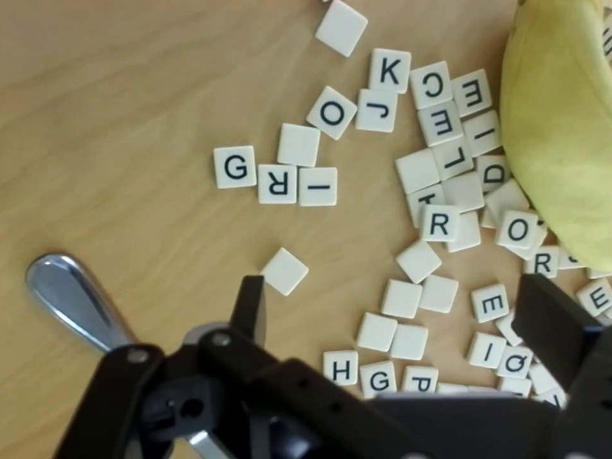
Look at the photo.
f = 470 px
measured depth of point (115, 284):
23 cm
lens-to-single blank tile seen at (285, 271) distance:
24 cm
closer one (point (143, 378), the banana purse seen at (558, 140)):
Point (143, 378)
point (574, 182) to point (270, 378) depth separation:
13 cm
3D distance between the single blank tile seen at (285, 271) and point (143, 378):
15 cm
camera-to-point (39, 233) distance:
22 cm
